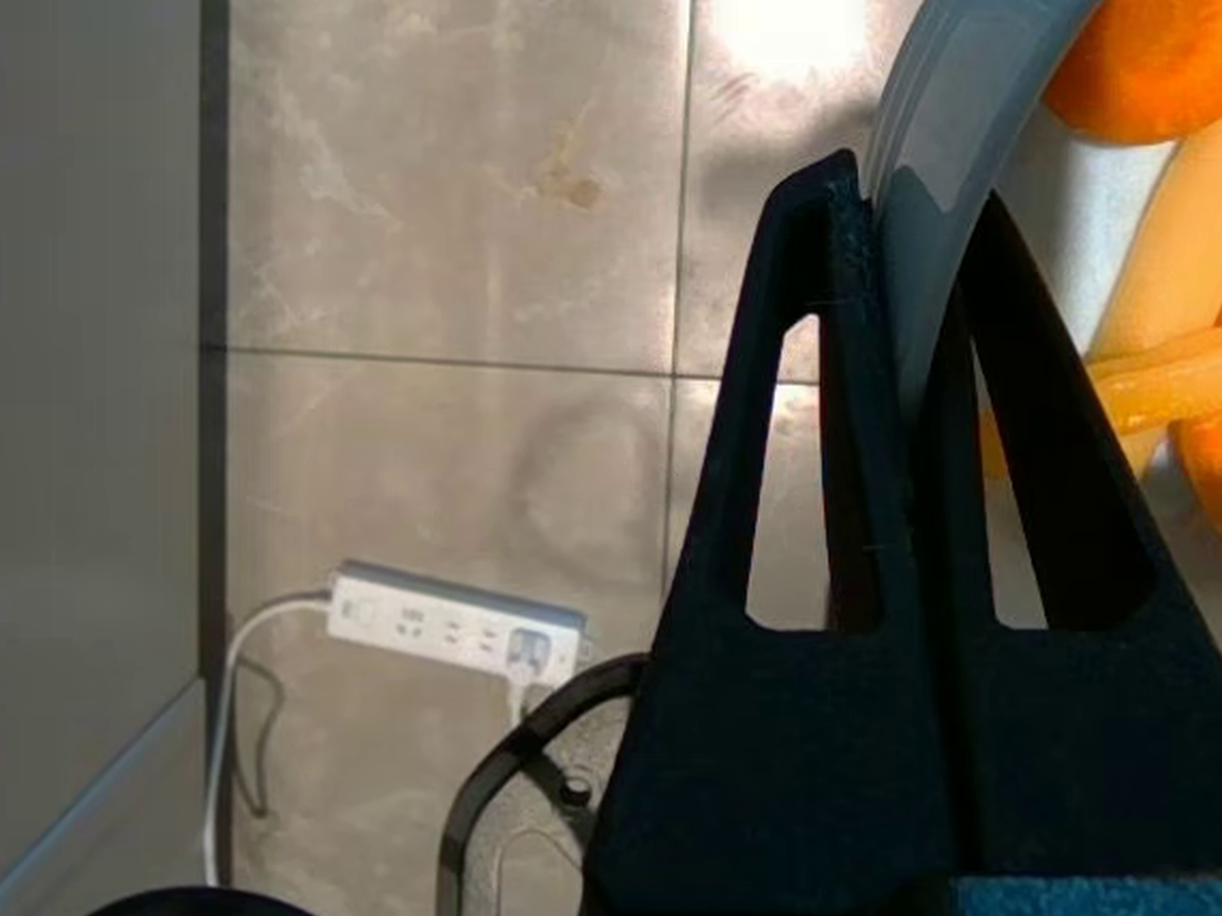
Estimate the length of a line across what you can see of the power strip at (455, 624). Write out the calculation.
Real size ≈ 21.0 cm
Opposite edges: (333, 597), (579, 653)
Size in pixels = √((579 - 333)² + (653 - 597)²) = 252 px
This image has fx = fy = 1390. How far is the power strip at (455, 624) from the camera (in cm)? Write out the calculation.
Depth = focal length × real size / size in pixels = 1390 × 21.0 / 252 = 115.8 cm
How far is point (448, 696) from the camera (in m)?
1.20
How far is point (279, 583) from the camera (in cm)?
118.3
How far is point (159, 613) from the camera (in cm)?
101.2
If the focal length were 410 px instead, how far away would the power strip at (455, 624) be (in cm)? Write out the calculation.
Depth = focal length × real size / size in pixels = 410 × 21.0 / 252 = 34.2 cm
